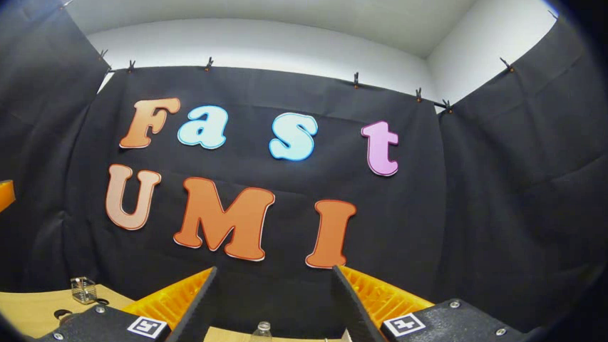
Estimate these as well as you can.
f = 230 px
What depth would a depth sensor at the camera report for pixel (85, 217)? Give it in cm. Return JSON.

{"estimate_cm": 65.8}

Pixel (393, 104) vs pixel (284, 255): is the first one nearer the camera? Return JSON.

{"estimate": false}

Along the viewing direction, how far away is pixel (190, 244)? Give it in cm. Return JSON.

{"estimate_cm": 71.3}

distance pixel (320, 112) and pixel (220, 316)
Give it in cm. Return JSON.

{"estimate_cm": 96.4}

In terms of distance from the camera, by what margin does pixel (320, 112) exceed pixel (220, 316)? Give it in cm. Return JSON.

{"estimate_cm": 29.0}

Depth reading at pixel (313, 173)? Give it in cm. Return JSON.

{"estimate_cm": 83.5}

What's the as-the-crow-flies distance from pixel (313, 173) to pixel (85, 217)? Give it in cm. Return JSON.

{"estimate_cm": 99.6}

